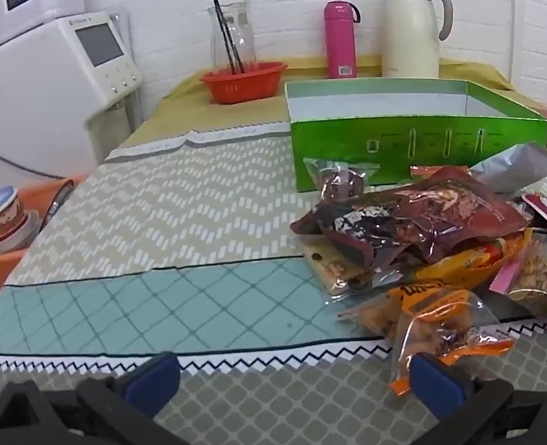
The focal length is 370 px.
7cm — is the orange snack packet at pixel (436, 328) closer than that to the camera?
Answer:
no
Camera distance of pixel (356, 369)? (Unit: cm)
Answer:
18.4cm
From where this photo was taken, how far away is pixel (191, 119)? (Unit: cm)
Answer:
66.1cm
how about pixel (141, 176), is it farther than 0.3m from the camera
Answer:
yes
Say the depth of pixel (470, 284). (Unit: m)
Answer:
0.198m
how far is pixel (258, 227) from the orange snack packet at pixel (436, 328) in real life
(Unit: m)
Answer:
0.188m
